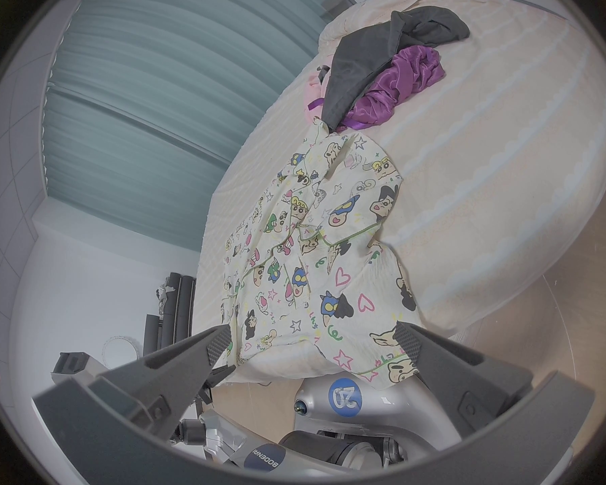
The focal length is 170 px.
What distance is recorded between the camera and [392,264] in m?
0.18

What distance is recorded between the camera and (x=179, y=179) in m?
1.59

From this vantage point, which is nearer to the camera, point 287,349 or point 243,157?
point 287,349

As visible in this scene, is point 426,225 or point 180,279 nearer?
point 426,225

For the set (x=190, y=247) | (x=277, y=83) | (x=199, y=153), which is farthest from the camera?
(x=190, y=247)

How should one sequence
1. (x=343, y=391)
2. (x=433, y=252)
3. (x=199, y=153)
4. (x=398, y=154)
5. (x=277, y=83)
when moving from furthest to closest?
1. (x=199, y=153)
2. (x=277, y=83)
3. (x=343, y=391)
4. (x=398, y=154)
5. (x=433, y=252)

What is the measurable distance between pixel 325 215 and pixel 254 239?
0.762 feet

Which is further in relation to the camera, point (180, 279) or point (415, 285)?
point (180, 279)

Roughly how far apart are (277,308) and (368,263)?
0.21 metres

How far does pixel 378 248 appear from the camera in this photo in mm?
184

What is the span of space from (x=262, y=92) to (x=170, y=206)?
162.7cm

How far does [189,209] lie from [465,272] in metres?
2.41

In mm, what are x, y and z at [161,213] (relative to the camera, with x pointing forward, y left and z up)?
(1819, 1787, 354)

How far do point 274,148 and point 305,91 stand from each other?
250 mm

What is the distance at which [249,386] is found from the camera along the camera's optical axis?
3.238 ft

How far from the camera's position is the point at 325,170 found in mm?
310

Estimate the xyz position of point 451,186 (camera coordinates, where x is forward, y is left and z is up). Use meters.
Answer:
(0.155, -0.169, 0.063)

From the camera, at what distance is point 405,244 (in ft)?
0.60

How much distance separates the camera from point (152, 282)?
1.96 meters

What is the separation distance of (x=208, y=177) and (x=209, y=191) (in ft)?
0.60

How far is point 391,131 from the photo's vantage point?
0.786ft

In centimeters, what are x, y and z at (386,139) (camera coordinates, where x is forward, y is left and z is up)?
(24.3, -13.6, 16.8)

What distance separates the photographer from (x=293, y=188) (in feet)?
1.27
